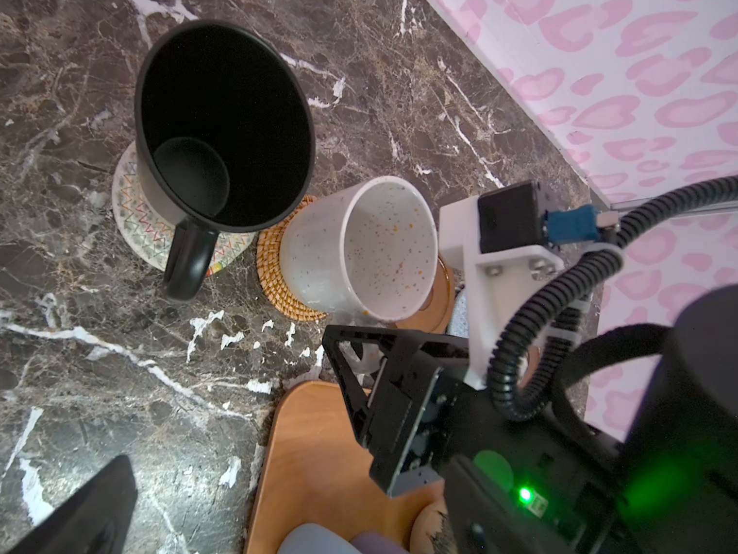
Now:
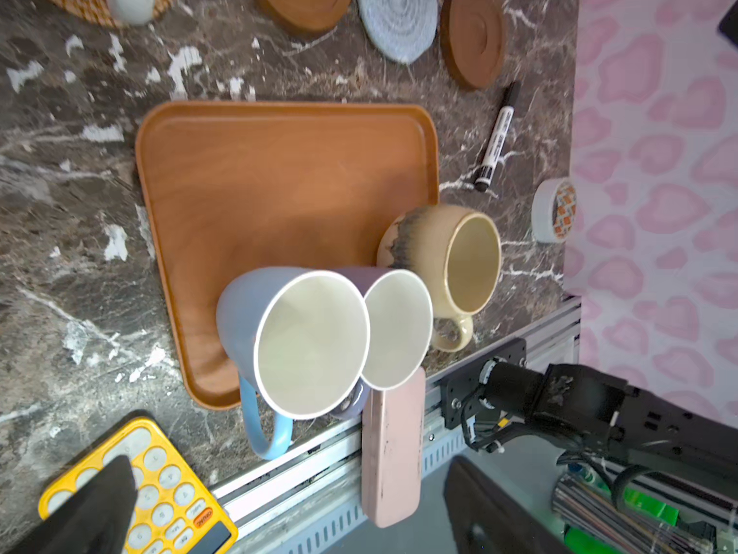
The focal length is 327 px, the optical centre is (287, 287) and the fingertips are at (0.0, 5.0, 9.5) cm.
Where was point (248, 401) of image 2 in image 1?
out of view
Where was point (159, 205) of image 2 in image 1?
[277, 447]
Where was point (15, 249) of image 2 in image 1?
[164, 462]
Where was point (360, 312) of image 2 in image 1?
out of view
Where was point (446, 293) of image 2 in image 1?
out of view
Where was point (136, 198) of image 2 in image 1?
[259, 438]
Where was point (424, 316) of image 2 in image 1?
out of view
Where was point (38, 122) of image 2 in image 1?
[224, 372]
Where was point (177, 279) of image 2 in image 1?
[260, 513]
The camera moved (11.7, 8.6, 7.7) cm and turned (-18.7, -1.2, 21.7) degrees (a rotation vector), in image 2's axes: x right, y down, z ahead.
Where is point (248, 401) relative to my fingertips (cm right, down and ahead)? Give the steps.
Same point in image 1: out of view, so can't triangulate
Estimated depth ~ 23.1 cm
Right of the camera ~ -2.8 cm
Down from the camera ~ 7.5 cm
Offset = (right, down, depth) - fingertips = (-2.8, 7.5, 23.1) - (0.0, 5.0, 9.5) = (-2.8, 2.5, 13.6) cm
Is that point where the fingertips would close? no
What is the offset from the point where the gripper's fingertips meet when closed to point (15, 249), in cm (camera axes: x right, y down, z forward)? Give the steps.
Same point in image 1: (164, 462)
Lens distortion: small
With the camera's turn undone = (164, 462) rotated by (18.7, 1.2, -21.7) degrees = (232, 369)
Disparity in x = 232 - 15 = 217 px
Pixels from centre = 232 - 287 = -55 px
Depth = (focal length * move right - pixels from centre * move ahead) / disparity = (327 * 11.7 - (-55) * 7.7) / 217 = (3825.9 - (-423.5)) / 217 = 4249.4 / 217 = 19.6 cm
Right of the camera = (x - centre x) * depth / focal length = (15 - 287) * 19.6 / 327 = -16.3 cm
Down from the camera = (y - centre y) * depth / focal length = (249 - 287) * 19.6 / 327 = -2.3 cm
Offset = (right, down, depth) - fingertips = (-16.3, -2.3, 19.6) - (0.0, 5.0, 9.5) = (-16.3, -7.3, 10.1) cm
Is that point where the fingertips would close? no
